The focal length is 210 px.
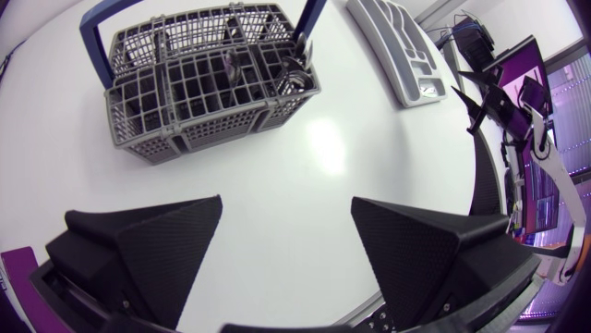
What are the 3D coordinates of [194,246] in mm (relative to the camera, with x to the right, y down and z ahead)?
(-39, 40, 75)

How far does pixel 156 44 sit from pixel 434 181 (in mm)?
613

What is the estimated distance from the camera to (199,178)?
269 millimetres

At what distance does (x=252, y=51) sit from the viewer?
210mm

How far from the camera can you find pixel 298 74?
0.659 ft

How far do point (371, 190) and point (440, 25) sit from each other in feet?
4.597

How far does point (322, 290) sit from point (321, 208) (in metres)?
0.143

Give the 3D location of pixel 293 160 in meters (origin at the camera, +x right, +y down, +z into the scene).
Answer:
(0.010, 0.015, 0.320)

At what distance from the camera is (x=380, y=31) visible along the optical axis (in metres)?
0.474

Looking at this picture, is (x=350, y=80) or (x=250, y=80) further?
(x=350, y=80)

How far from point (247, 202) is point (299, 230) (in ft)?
0.297

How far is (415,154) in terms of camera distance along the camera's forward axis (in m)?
0.425

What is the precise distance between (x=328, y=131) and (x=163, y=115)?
26.3cm

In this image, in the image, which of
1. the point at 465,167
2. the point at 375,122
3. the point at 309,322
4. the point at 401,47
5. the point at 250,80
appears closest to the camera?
the point at 250,80

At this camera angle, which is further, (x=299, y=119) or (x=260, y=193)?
(x=299, y=119)

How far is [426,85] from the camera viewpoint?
0.510 metres

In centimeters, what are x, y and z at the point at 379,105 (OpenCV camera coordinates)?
(20.2, -9.7, 41.5)

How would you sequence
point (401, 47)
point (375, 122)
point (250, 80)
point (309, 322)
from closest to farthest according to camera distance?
point (250, 80), point (309, 322), point (375, 122), point (401, 47)

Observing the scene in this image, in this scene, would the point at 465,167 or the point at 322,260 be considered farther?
the point at 465,167

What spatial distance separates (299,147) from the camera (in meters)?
0.329

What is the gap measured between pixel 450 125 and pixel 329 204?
0.540 metres

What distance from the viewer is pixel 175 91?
0.175 meters

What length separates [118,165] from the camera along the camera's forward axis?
23.0 centimetres
